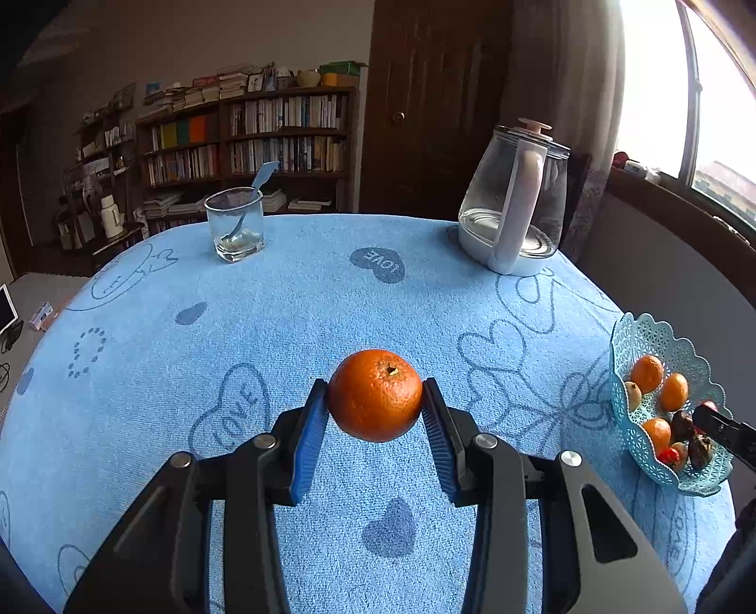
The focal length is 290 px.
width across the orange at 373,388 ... 37 millimeters
